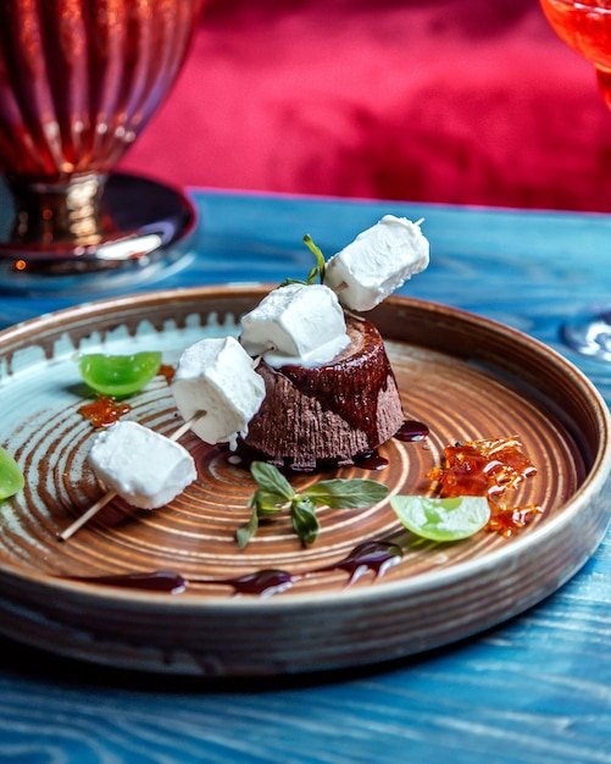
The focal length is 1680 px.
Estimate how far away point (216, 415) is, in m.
0.695
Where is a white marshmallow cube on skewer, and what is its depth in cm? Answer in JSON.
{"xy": [217, 389], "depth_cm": 67.6}
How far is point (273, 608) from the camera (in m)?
0.578
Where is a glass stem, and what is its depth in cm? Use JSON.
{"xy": [59, 210], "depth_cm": 100.4}
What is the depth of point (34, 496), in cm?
69.7
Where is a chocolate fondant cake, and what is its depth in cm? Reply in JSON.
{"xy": [328, 405], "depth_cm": 71.7}
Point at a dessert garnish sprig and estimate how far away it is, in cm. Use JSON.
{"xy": [304, 500], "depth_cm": 66.7}
